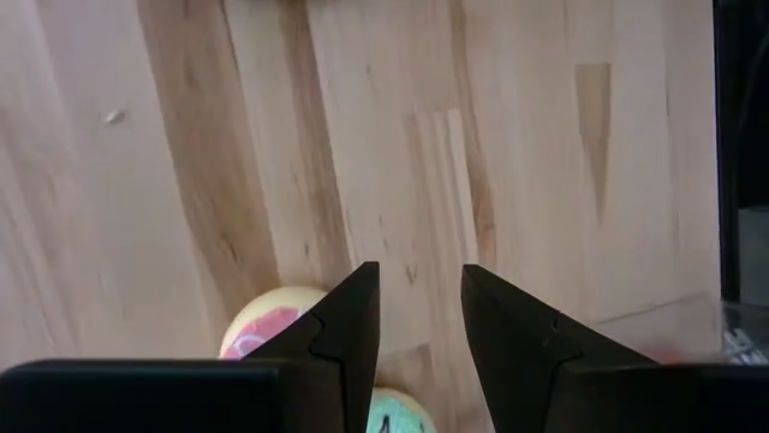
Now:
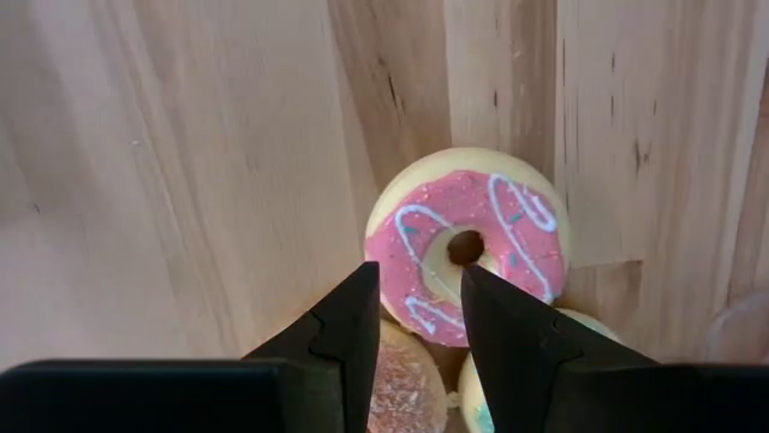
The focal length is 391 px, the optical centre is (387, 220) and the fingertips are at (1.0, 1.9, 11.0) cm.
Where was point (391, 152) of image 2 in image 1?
[236, 291]
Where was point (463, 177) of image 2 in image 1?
[283, 312]
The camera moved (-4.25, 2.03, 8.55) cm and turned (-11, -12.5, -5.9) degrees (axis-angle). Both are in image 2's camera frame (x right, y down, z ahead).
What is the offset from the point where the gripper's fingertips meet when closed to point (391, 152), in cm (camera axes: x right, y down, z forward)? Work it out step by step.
In image 1: (236, 291)
Lens distortion: small
With the camera's turn undone = (236, 291) rotated by (11, 12.5, 5.9) degrees = (327, 203)
Shift in x = 327 − 391 = -64 px
Pixels from centre = 327 − 387 = -60 px
Depth = (focal length × move right − pixels from centre × move ahead) / shift = (391 × (-4.25) − (-60) × 8.55) / (-64) = (-1661.75 − (-513)) / (-64) = -1148.75 / (-64) = 17.9 cm
Right of the camera = (x − centre x) × depth / focal length = (391 − 387) × 17.9 / 391 = 0.2 cm
Down from the camera = (y − centre y) × depth / focal length = (152 − 220) × 17.9 / 391 = -3.1 cm
From the fingertips = (right, down, depth) − fingertips = (0.2, -3.1, 17.9) − (1.0, 1.9, 11.0) = (-0.8, -5.0, 6.9) cm
If I closed now, would that point be between the fingertips? no
